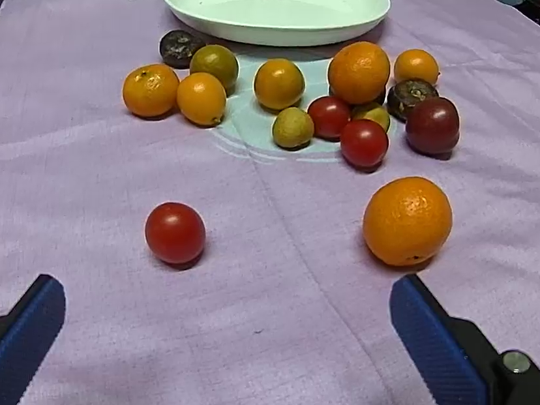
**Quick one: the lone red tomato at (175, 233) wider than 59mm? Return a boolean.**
False

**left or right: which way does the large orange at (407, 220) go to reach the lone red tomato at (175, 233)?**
Left.

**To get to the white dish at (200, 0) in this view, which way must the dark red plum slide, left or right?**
Left.

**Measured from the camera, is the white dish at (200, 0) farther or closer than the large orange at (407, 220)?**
Farther.

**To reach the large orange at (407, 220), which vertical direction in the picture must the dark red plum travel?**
Down.

